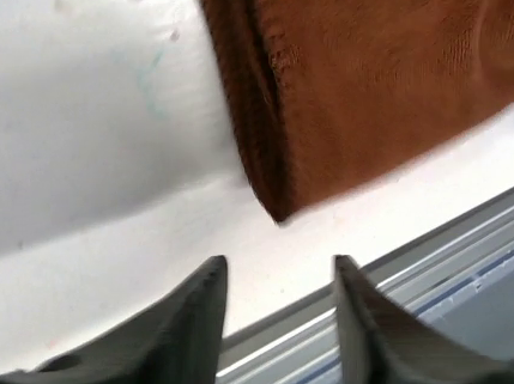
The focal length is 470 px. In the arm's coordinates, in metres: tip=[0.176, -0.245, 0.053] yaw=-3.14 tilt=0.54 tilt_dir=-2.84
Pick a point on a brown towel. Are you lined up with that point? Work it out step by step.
Brown towel: pixel (380, 19)
Spot straight below the gripper: (227, 183)
Offset right in the picture ~ 0.057 m
Offset up in the picture ~ 0.055 m
Picture right, in the arm's axes = (cos(yaw), sin(yaw)) = (cos(-3.14), sin(-3.14)) = (-1.000, -0.002)
Picture up, in the arm's axes = (-sin(yaw), cos(yaw)) = (0.002, -1.000)
Move = offset right * picture right + offset up * picture up = 0.057 * (-1.000, -0.002) + 0.055 * (0.002, -1.000) = (-0.057, -0.055) m
Target = tip + move = (0.176, -0.245) + (-0.057, -0.055) = (0.119, -0.300) m
Distance to move = sqrt((-0.057)**2 + (-0.055)**2) = 0.079 m
Lined up (within 0.02 m)? 0.079 >= 0.02, so no
